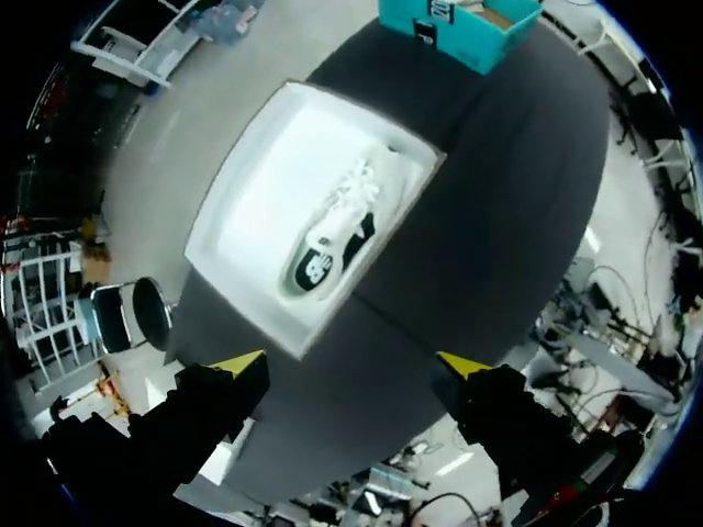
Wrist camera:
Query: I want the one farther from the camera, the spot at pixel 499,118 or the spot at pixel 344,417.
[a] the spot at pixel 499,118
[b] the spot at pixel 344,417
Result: b
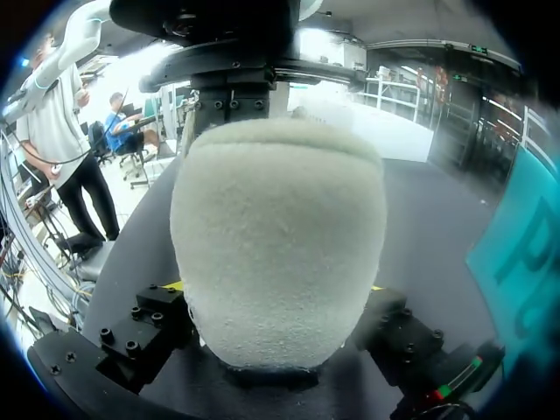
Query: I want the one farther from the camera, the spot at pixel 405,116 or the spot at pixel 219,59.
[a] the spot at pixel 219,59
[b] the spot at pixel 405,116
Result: b
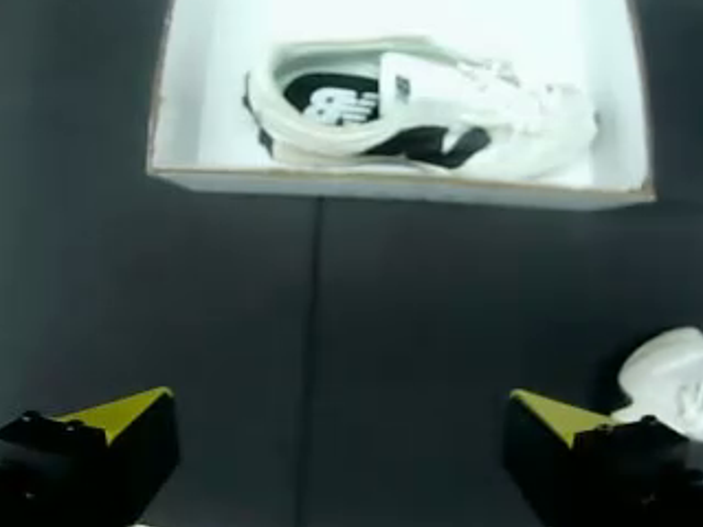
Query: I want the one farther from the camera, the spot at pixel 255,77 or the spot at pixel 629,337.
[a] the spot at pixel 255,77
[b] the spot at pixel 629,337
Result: b
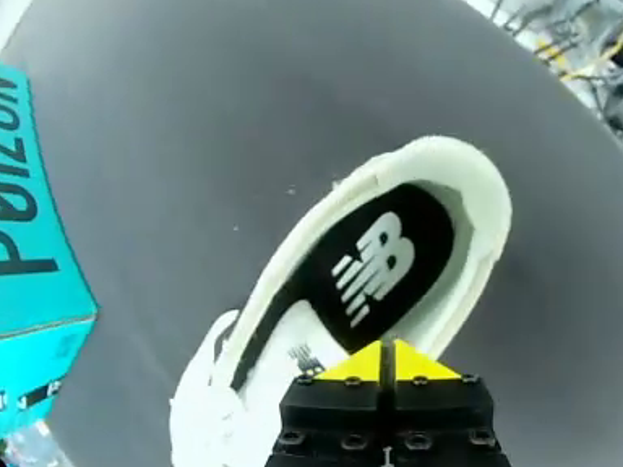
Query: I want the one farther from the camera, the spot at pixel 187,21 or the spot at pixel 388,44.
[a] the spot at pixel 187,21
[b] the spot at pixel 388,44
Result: a
